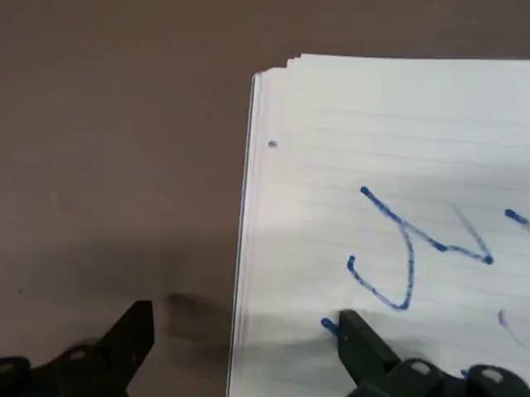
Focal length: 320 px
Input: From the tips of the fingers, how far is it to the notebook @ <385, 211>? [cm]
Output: 7.8 centimeters
